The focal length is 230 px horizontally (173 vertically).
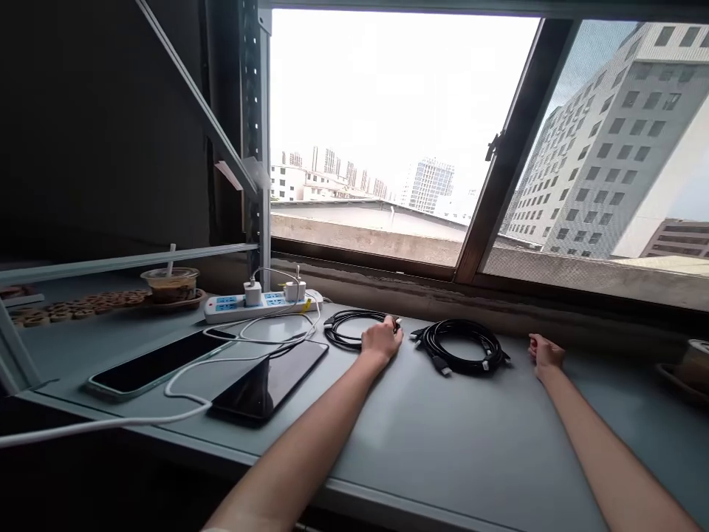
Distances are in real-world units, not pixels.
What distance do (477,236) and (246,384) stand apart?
0.56 metres

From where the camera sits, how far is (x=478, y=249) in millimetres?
520

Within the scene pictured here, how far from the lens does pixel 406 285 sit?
608mm

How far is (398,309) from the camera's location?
0.60 metres

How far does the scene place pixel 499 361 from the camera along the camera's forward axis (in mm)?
387

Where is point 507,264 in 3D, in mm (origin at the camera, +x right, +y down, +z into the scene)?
(1390, -19, 1884)

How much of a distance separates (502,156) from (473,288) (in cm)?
40.0

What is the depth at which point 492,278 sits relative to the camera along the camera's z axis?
54.4 centimetres

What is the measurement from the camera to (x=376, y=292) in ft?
2.09

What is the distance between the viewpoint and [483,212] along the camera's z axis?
48.9cm

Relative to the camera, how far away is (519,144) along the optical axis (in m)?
0.43

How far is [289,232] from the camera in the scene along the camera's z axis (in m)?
2.55

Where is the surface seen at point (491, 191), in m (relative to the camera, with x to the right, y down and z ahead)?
(0.304, -0.222, 0.470)

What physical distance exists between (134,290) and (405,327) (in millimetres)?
756

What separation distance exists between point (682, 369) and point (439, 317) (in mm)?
464

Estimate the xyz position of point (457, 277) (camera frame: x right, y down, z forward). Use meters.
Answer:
(0.266, 0.040, 0.560)
